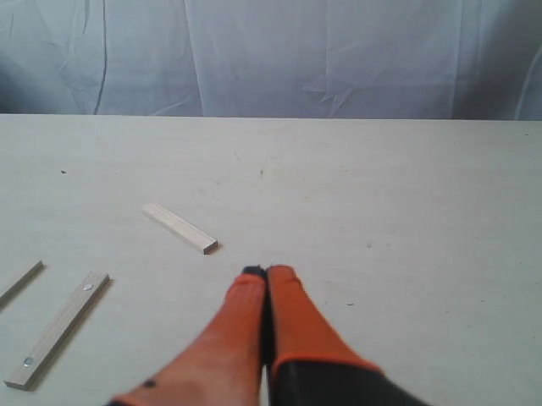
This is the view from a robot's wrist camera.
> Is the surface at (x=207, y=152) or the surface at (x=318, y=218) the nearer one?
surface at (x=318, y=218)
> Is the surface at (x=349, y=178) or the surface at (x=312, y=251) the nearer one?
surface at (x=312, y=251)
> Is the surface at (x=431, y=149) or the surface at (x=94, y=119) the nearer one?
surface at (x=431, y=149)
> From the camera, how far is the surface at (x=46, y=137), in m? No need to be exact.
0.60
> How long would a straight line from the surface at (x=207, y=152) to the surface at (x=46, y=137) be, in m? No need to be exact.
0.24
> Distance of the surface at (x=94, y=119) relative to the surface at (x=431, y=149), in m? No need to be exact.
0.49
